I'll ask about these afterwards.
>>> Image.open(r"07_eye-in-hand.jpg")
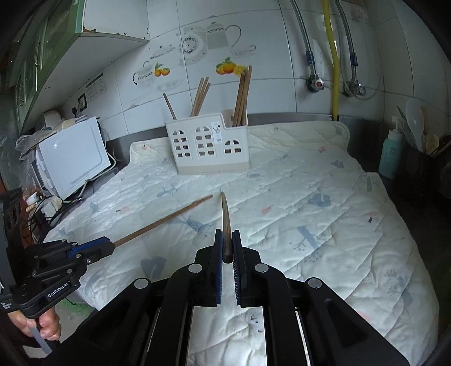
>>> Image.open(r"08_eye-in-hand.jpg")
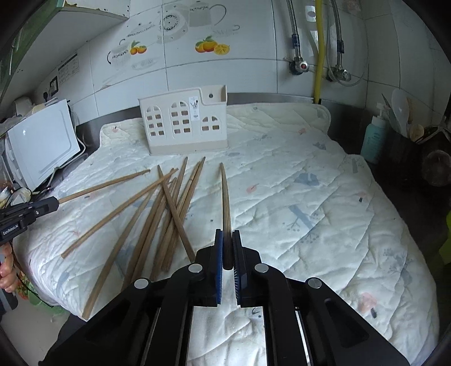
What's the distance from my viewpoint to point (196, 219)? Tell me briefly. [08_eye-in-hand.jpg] About 20.7 cm.
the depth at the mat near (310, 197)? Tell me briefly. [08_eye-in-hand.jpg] Its depth is about 22.4 cm.
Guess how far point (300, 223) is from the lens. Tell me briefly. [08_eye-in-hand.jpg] 18.9 cm.
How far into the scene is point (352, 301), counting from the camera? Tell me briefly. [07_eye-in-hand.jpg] It's roughly 11.4 cm from the lens.
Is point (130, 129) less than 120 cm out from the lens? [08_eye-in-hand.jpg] Yes
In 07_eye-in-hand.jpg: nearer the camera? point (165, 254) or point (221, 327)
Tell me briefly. Point (221, 327) is closer to the camera.
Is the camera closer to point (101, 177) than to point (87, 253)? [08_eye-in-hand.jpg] No
